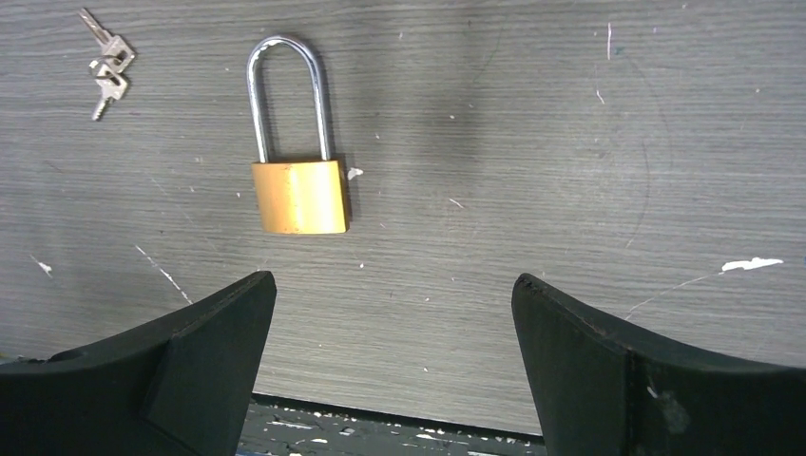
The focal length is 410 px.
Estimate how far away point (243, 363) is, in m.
0.12
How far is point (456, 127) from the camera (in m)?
0.23
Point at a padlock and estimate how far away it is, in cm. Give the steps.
Location: (300, 185)
Edge pixels: (277, 35), (306, 233)
Size in pixels = sqrt((306 - 277)^2 + (233 - 35)^2) = 200 px
Real size: about 11.4 cm
Distance = focal length * real size / size in pixels = 410 * 11.4 / 200 = 23.4 cm
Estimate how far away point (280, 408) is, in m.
0.34
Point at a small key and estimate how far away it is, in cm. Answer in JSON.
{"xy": [113, 83], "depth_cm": 25.7}
